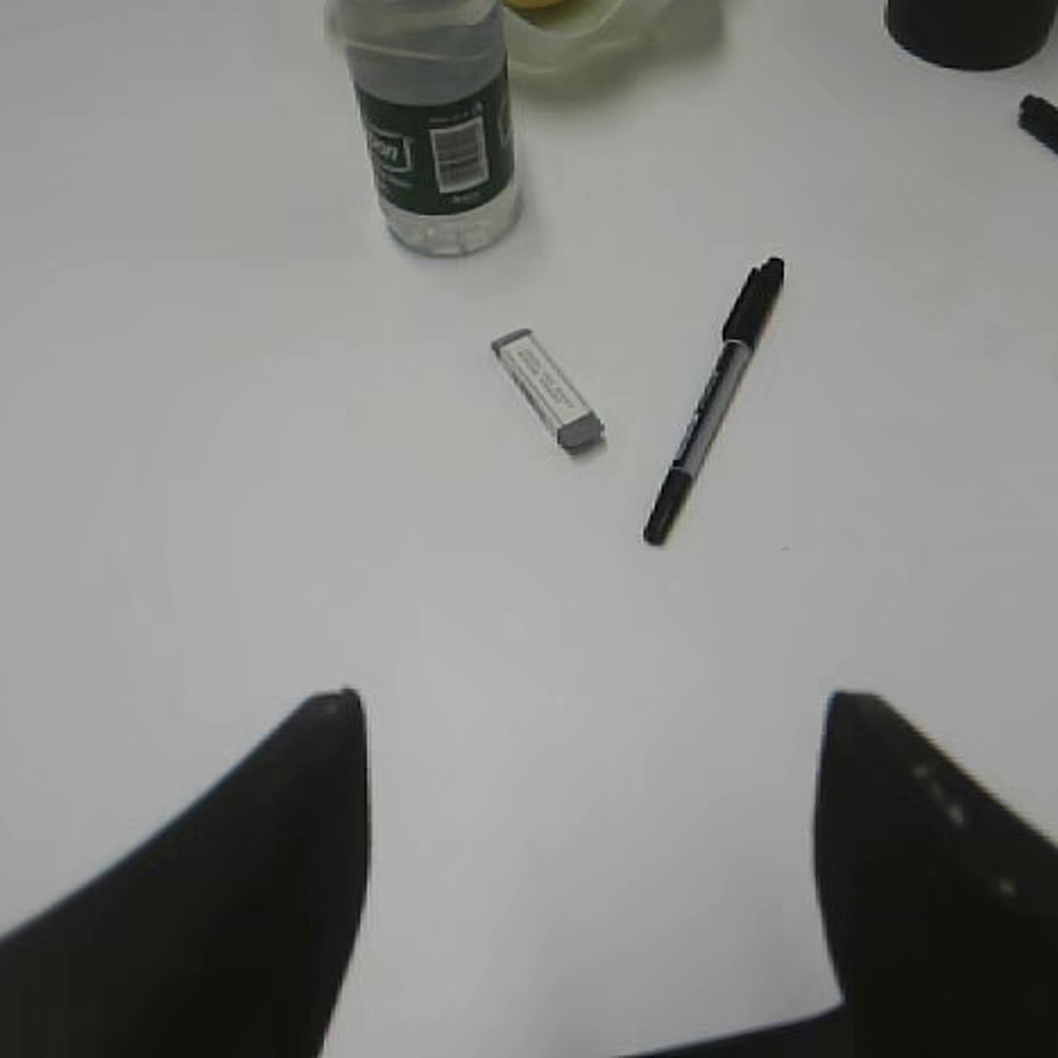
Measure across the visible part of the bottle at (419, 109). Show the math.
True span ≈ 5.4 cm
Edge pixels: (364, 116), (508, 100)
Span in the image = √((508 - 364)² + (116 - 100)²) = 145 px
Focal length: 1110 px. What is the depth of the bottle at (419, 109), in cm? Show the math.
Distance from the camera = focal length × true span / span in the image = 1110 × 5.4 / 145 = 41.3 cm
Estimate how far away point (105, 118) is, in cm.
52.5
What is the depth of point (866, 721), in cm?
10.8
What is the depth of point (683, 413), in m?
0.42
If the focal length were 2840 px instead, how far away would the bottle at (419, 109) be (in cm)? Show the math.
Distance from the camera = focal length × true span / span in the image = 2840 × 5.4 / 145 = 105.8 cm
